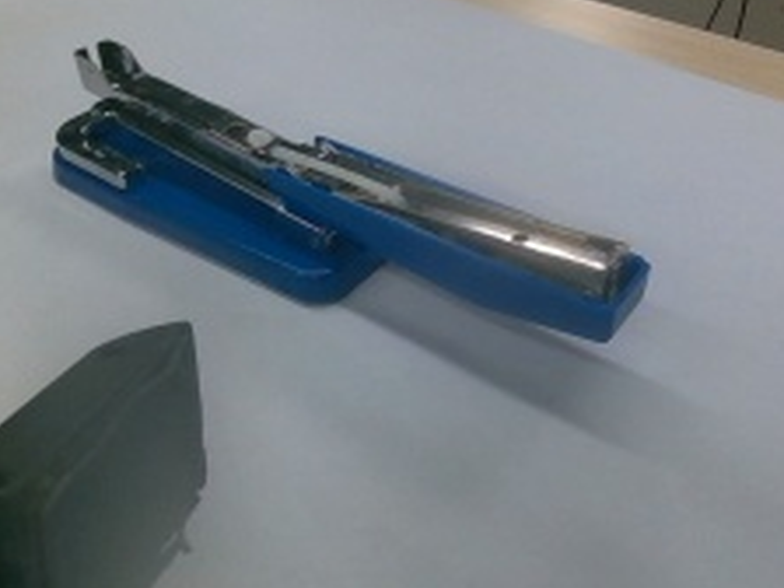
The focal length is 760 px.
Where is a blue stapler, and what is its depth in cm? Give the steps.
Pixel: (299, 211)
Edges: (307, 303), (366, 154)
Apparent size = sqrt((366 - 307)^2 + (303 - 154)^2) = 160 px
Actual size ≈ 4.8 cm
Depth = focal length * actual size / apparent size = 760 * 4.8 / 160 = 22.8 cm
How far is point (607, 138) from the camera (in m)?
0.30
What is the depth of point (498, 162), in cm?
28.8
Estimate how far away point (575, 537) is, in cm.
17.3
